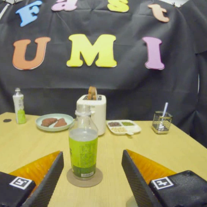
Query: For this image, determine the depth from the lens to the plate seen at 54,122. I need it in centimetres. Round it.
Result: The camera is 62 centimetres from the plate seen at 54,122.
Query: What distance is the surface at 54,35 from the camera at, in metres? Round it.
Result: Close to 0.71 metres.
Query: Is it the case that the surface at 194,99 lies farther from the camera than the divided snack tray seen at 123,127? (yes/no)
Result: yes
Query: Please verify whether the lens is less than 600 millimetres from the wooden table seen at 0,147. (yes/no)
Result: yes
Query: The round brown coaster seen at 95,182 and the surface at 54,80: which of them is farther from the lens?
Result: That's the surface at 54,80.
